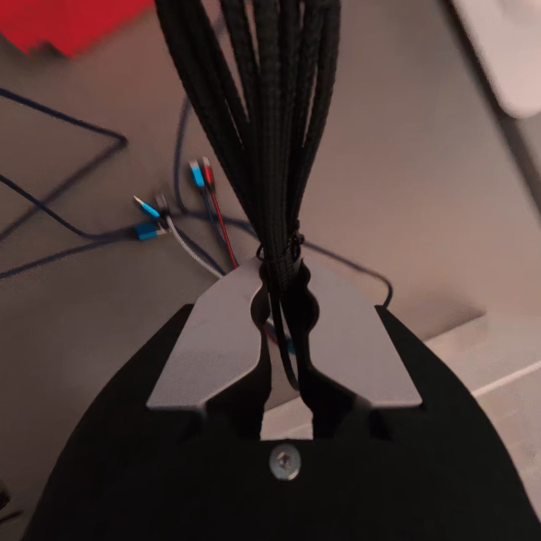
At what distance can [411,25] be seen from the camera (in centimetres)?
24.5

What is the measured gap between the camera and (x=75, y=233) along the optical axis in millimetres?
251

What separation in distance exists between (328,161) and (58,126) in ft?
0.776

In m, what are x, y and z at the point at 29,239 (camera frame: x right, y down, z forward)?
(-0.209, -0.027, 0.251)

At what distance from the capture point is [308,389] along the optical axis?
0.075 meters

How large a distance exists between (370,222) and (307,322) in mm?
180

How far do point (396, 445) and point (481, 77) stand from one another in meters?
0.346

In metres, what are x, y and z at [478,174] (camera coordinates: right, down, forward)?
(0.205, -0.093, 0.251)

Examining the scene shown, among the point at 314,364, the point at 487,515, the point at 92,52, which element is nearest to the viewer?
the point at 487,515

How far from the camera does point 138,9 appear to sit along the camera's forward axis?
0.240 metres

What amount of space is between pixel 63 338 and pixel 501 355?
0.361 m

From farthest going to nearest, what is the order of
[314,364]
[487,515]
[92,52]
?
[92,52] → [314,364] → [487,515]

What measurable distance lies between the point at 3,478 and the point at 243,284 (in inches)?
13.27

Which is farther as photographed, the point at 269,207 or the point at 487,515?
the point at 269,207

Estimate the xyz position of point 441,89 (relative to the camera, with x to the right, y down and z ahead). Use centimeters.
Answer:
(16.4, -17.2, 24.8)

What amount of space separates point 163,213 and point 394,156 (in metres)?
0.220

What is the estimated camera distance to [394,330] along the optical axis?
8.2cm

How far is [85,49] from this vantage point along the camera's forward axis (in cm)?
24.4

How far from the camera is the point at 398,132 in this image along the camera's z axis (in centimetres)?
24.9

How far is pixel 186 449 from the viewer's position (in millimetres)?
53

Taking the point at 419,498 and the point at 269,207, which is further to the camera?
the point at 269,207

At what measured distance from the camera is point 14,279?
252 mm

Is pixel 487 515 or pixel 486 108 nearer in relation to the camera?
pixel 487 515
